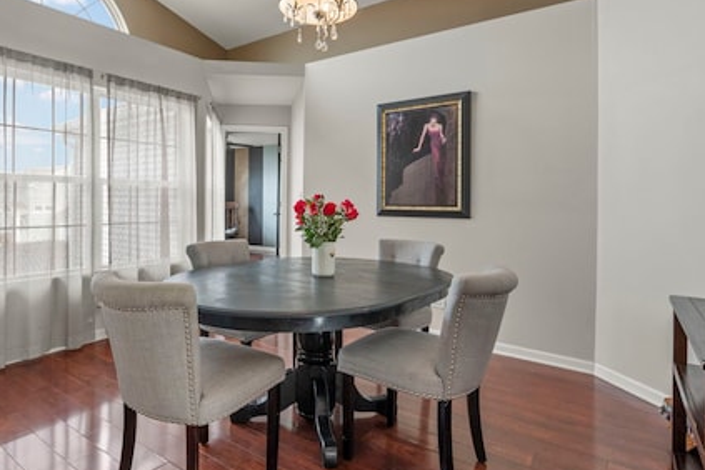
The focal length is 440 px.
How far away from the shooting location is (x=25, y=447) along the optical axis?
2.00 metres

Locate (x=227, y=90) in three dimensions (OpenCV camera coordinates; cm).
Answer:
(-146, -166, 480)

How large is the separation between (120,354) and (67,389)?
1.57 m

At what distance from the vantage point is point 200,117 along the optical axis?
445 cm

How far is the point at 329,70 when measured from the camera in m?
4.44

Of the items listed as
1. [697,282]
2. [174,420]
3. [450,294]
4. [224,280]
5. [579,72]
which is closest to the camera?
[174,420]

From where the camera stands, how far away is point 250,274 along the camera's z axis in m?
2.48

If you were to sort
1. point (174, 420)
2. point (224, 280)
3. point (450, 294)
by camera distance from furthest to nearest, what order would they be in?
point (224, 280)
point (450, 294)
point (174, 420)

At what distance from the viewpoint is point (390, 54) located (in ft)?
13.5

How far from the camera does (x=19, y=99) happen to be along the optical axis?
2.89m

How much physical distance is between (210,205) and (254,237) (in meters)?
3.74

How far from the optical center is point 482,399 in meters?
2.93

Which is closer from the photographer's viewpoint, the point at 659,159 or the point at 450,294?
the point at 450,294

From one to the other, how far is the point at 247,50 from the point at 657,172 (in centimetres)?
502

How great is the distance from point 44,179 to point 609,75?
4.11 metres

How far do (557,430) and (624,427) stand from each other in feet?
1.24

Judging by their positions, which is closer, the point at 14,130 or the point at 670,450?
the point at 670,450

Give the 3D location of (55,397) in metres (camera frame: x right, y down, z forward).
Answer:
(-1.84, 1.00, 2.53)

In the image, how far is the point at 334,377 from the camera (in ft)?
7.87

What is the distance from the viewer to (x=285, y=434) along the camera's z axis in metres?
2.32

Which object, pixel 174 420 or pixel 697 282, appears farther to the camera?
pixel 697 282

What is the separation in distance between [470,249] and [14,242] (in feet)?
11.7

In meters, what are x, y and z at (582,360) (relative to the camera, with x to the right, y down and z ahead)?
(1.60, 0.89, 3.50)
